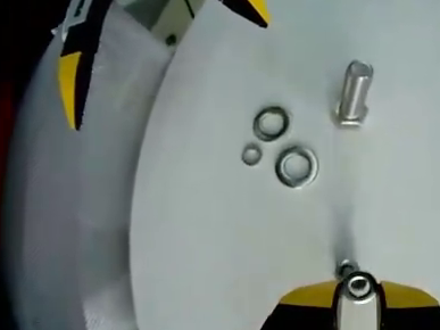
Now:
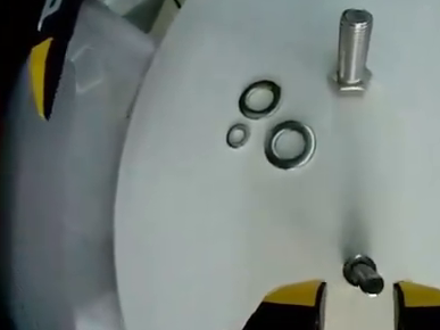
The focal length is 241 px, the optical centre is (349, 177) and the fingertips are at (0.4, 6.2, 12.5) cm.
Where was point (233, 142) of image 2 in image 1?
[247, 160]
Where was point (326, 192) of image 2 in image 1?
[325, 209]
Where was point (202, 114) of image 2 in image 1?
[219, 131]
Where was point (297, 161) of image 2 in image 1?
[302, 180]
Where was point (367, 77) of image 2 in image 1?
[364, 113]
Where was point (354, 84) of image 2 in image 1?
[352, 119]
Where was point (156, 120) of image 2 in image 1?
[173, 130]
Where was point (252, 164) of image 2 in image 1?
[263, 181]
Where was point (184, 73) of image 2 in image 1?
[200, 89]
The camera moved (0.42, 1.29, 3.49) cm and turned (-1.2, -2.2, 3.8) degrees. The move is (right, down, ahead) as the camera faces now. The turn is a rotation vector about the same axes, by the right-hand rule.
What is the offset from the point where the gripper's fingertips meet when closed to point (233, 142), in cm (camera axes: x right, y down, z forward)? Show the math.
Match in image 1: (247, 160)
Lens distortion: too large to triangulate
Estimated depth ~ 16.1 cm
Right of the camera ~ -8.6 cm
Down from the camera ~ -2.6 cm
From the fingertips = (right, down, depth) - fingertips = (-8.6, -2.6, 16.1) - (0.4, 6.2, 12.5) = (-9.0, -8.8, 3.6) cm
Between the fingers? no
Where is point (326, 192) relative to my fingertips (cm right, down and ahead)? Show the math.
Match in image 1: (325, 209)
Lens distortion: small
Without the rotation = (325, 209) rotated by (1.2, 2.2, -3.8) degrees = (336, 205)
Shift in y = 205 - 192 = 13 px
Pixels from centre = 205 - 177 = 28 px
Depth = (focal length * move down - pixels from centre * move ahead) / shift = (241 * 1.29 - 28 * 3.49) / 13 = (310.89 - 97.72) / 13 = 213.17 / 13 = 16.4 cm
Right of the camera = (x - centre x) * depth / focal length = (326 - 349) * 16.4 / 241 = -1.6 cm
Down from the camera = (y - centre y) * depth / focal length = (192 - 177) * 16.4 / 241 = 1.0 cm
From the fingertips = (right, down, depth) - fingertips = (-1.6, 1.0, 16.4) - (0.4, 6.2, 12.5) = (-2.0, -5.2, 3.9) cm
Between the fingers? no
